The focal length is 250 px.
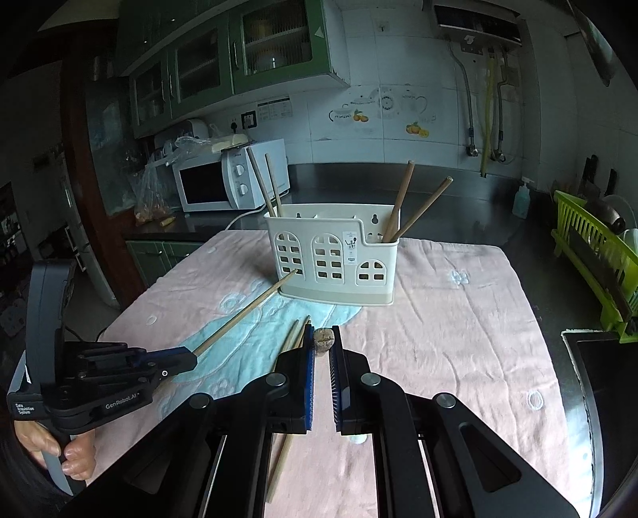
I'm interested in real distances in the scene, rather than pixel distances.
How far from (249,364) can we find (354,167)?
95.7 cm

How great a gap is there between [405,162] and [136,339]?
110.4cm

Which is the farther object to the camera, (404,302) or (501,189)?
(501,189)

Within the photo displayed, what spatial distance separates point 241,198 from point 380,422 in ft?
3.027

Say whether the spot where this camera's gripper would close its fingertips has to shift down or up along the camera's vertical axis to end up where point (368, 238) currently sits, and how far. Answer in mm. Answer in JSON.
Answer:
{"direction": "up", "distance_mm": 87}

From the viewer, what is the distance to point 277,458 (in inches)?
7.63

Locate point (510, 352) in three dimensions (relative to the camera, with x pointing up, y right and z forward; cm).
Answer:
(-11.5, 27.0, 25.2)

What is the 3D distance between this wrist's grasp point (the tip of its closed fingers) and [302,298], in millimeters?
283

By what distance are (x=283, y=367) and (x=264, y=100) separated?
1.244 metres

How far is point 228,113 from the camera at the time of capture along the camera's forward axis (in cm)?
103.2

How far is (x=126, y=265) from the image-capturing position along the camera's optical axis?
1066 millimetres

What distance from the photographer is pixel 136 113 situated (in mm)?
823

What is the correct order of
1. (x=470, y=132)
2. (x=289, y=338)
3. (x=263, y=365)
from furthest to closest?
(x=470, y=132) → (x=289, y=338) → (x=263, y=365)

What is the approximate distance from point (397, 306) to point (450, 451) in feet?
1.114

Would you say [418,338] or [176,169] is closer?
[418,338]

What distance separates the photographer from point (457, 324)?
31.9 centimetres

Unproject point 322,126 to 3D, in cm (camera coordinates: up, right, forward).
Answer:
(64.8, 1.9, 96.8)

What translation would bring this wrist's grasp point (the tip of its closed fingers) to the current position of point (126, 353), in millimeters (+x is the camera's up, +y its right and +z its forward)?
(-38, -174, 33)

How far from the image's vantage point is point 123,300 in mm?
1126

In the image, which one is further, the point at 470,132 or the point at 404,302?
the point at 470,132

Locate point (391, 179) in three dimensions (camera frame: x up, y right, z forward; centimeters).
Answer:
(40.0, 32.2, 99.1)

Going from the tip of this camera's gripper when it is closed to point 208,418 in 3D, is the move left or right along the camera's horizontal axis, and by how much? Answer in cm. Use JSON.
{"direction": "left", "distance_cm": 3.4}

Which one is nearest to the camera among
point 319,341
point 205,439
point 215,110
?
point 205,439

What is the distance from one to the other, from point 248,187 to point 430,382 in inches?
32.68

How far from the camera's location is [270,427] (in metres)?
0.064

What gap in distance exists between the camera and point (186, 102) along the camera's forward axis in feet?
2.441

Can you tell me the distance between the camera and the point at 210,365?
30.3 cm
